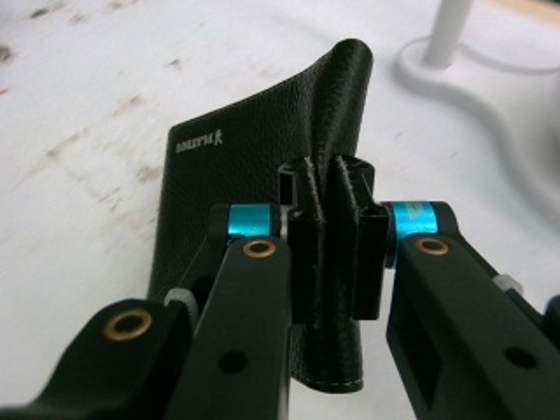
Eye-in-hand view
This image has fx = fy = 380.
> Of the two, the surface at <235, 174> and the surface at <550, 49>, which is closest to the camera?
The nearer one is the surface at <235, 174>.
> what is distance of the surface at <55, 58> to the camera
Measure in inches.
About 12.7 inches.
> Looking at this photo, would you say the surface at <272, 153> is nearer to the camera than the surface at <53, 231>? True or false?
True.
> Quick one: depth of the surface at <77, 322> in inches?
Somewhere near 7.5 inches.
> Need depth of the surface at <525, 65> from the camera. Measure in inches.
Its depth is about 10.8 inches.
